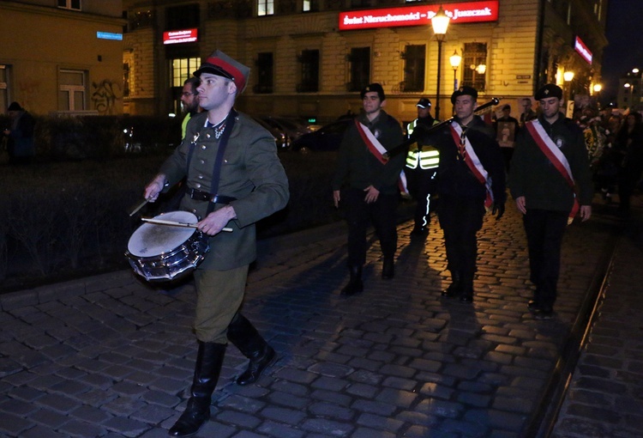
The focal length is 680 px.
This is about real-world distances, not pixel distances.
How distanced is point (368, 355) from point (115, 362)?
1.86 meters

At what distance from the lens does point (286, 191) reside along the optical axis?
384 centimetres

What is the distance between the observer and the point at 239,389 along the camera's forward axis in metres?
4.55

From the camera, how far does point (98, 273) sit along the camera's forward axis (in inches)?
271

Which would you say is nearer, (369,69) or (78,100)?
(78,100)

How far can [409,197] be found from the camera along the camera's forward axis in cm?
1016

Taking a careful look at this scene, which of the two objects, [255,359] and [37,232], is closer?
[255,359]

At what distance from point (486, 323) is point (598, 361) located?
42.3 inches

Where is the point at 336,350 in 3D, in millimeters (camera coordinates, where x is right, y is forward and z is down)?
(115, 5266, 1012)

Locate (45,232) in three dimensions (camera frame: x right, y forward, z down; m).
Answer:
(-2.74, 6.81, 0.13)

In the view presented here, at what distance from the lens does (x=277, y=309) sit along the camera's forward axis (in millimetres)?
6379

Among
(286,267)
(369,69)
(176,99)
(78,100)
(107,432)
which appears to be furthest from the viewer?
(176,99)

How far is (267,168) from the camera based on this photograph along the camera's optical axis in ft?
12.5

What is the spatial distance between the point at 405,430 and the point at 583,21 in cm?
6089

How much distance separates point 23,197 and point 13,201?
104 mm

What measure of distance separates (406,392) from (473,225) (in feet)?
7.92

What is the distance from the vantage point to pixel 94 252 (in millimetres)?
7590

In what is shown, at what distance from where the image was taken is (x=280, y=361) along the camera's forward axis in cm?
503

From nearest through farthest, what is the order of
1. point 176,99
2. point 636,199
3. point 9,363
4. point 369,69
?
point 9,363
point 636,199
point 369,69
point 176,99

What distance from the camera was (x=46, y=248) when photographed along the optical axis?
688cm

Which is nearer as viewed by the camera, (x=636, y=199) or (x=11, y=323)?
(x=11, y=323)

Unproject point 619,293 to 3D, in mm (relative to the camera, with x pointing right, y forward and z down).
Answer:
(3121, 7176, 777)

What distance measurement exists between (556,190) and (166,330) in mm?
3573
